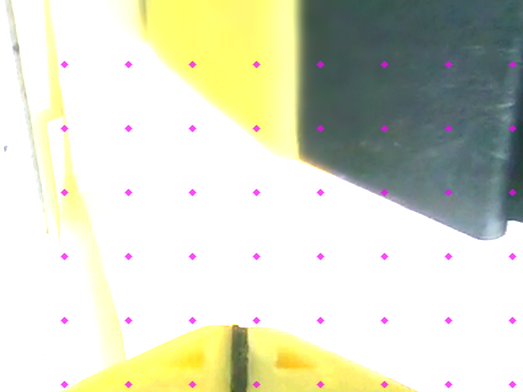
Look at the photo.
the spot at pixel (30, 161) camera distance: 11.0 centimeters
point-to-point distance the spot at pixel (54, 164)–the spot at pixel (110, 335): 4.0 centimeters
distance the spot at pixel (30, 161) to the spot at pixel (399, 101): 6.4 centimeters
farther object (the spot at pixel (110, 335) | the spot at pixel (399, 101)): the spot at pixel (110, 335)
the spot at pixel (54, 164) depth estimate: 11.3 centimeters
